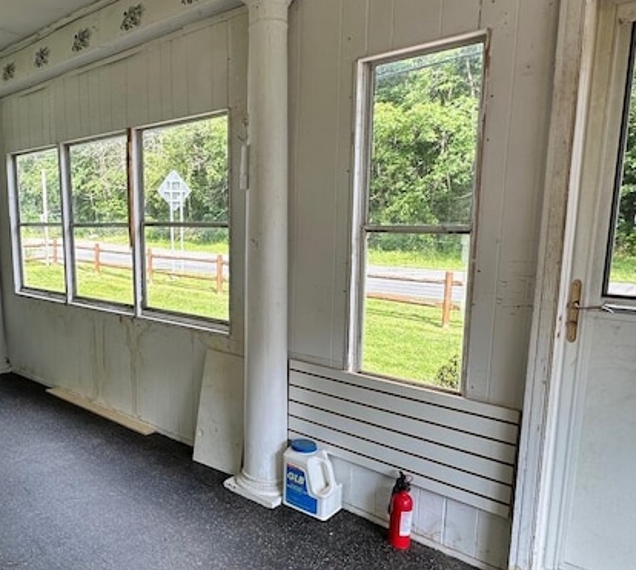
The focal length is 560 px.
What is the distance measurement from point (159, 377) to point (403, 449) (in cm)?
185

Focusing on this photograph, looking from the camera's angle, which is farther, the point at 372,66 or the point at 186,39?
the point at 186,39

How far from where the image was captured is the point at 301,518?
263 centimetres

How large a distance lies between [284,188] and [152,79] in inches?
54.8

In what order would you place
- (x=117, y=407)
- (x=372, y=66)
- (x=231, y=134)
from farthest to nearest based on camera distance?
(x=117, y=407), (x=231, y=134), (x=372, y=66)

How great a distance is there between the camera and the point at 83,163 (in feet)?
13.6

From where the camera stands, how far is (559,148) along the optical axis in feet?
6.68

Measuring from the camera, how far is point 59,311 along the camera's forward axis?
4.44 metres

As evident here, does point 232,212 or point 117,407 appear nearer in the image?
point 232,212

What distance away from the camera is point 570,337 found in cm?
211

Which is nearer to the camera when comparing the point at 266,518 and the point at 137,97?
the point at 266,518

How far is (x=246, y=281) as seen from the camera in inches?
112

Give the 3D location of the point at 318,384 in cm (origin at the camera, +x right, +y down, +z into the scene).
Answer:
(0, 50, 276)

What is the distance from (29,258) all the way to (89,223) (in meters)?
1.06

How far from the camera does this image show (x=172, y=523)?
253cm

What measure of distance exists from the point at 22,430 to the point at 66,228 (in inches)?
62.9

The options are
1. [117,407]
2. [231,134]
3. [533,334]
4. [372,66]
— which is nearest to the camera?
[533,334]

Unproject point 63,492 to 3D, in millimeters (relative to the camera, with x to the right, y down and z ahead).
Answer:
(-1344, 1095, 2777)

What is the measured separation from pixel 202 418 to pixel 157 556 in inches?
41.9

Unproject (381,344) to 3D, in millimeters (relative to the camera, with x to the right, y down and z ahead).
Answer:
(286, 281, 2613)

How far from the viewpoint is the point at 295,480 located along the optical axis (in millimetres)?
2695

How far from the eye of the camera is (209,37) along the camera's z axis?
10.3ft

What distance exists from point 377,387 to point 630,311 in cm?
102
